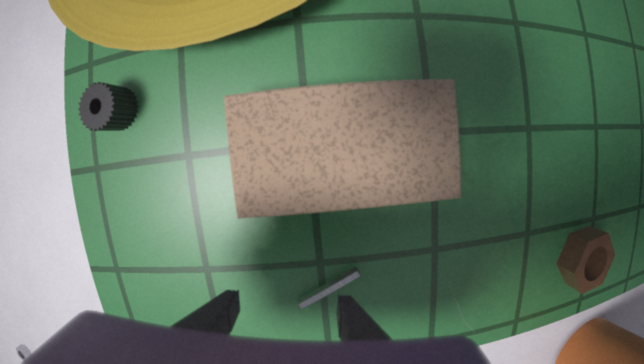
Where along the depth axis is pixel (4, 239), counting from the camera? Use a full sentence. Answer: The range from the camera to pixel (4, 239) is 14.3 centimeters.
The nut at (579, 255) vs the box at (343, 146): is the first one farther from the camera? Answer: Yep.
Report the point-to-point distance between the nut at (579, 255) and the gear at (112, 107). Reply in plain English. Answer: Straight-line distance, the nut at (579, 255) to the gear at (112, 107): 23.4 centimeters.
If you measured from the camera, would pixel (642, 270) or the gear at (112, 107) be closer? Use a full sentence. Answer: Between pixel (642, 270) and the gear at (112, 107), the one more in the foreground is the gear at (112, 107).
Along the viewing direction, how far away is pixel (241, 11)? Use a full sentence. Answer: Pixel (241, 11) is at a depth of 10.8 centimeters.
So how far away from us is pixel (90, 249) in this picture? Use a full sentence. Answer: The image puts pixel (90, 249) at a depth of 14.2 centimeters.
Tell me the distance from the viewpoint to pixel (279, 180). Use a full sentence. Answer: In camera coordinates, pixel (279, 180) has a depth of 11.2 centimeters.
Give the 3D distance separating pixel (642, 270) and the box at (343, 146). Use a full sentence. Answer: The actual distance between pixel (642, 270) and the box at (343, 146) is close to 24.9 centimeters.
